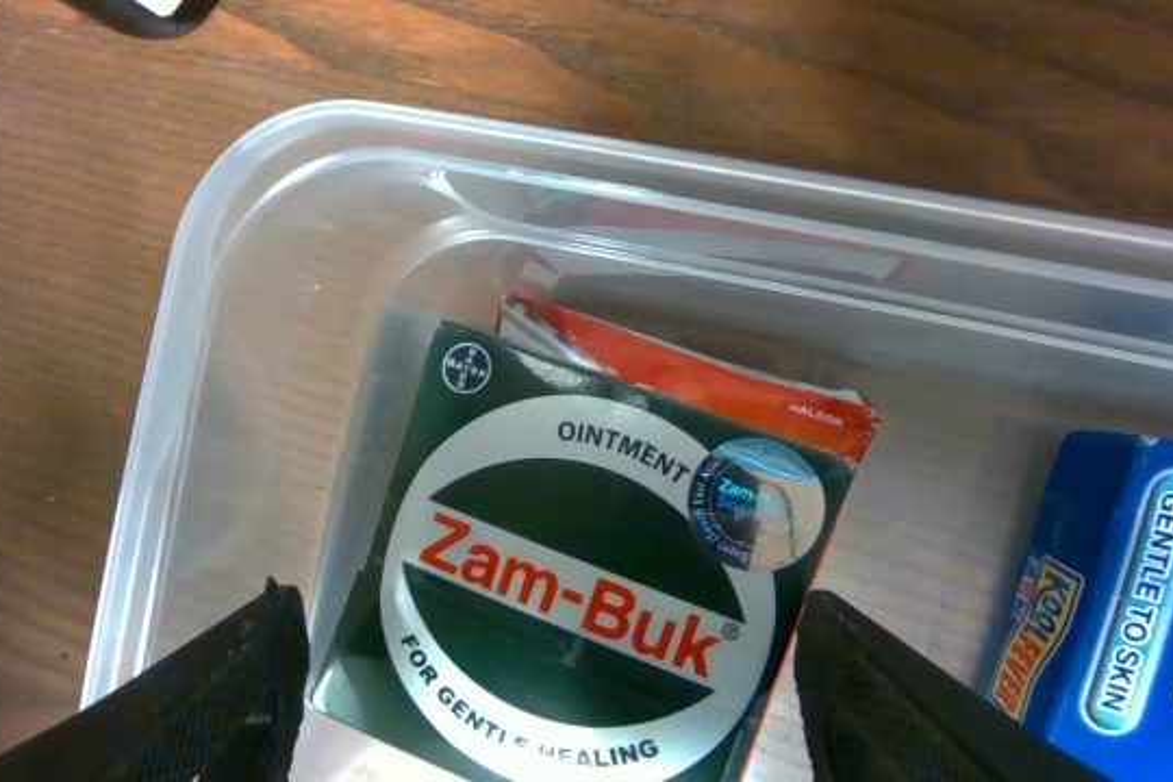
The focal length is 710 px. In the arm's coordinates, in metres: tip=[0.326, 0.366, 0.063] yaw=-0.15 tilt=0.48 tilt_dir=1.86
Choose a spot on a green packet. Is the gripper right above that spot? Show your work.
Green packet: pixel (561, 641)
Where the gripper would land: (555, 638)
Error right in the picture ≈ 0.000 m
Error up in the picture ≈ 0.000 m
Picture right, in the arm's axes = (cos(yaw), sin(yaw)) = (cos(-0.15), sin(-0.15)) = (0.989, -0.149)
Picture up, in the arm's axes = (-sin(yaw), cos(yaw)) = (0.149, 0.989)
Move = error right × picture right + error up × picture up = 0.000 × (0.989, -0.149) + 0.000 × (0.149, 0.989) = (0.000, 0.000) m
New position = tip + move = (0.326, 0.366) + (0.000, 0.000) = (0.326, 0.366) m
Distance to move = √(0.000² + 0.000²) = 0.000 m
Lined up (within 0.02 m)? 0.000 < 0.02, so yes
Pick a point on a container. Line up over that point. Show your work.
Container: pixel (1019, 322)
Where the gripper would land: (555, 638)
Error right in the picture ≈ 0.082 m
Error up in the picture ≈ 0.050 m
Picture right, in the arm's axes = (cos(yaw), sin(yaw)) = (cos(-0.15), sin(-0.15)) = (0.989, -0.149)
Picture up, in the arm's axes = (-sin(yaw), cos(yaw)) = (0.149, 0.989)
Move = error right × picture right + error up × picture up = 0.082 × (0.989, -0.149) + 0.050 × (0.149, 0.989) = (0.089, 0.037) m
New position = tip + move = (0.326, 0.366) + (0.089, 0.037) = (0.415, 0.403) m
Distance to move = √(0.089² + 0.037²) = 0.096 m
Already lined up (within 0.02 m)? 0.096 ≥ 0.02, so no
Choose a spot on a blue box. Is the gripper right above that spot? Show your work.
Blue box: pixel (1126, 670)
Where the gripper would land: (555, 638)
Error right in the picture ≈ 0.086 m
Error up in the picture ≈ -0.010 m
Picture right, in the arm's axes = (cos(yaw), sin(yaw)) = (cos(-0.15), sin(-0.15)) = (0.989, -0.149)
Picture up, in the arm's axes = (-sin(yaw), cos(yaw)) = (0.149, 0.989)
Move = error right × picture right + error up × picture up = 0.086 × (0.989, -0.149) + (-0.010) × (0.149, 0.989) = (0.084, -0.023) m
New position = tip + move = (0.326, 0.366) + (0.084, -0.023) = (0.410, 0.343) m
Distance to move = √(0.084² + (-0.023)²) = 0.087 m
Lined up (within 0.02 m)? 0.087 ≥ 0.02, so no
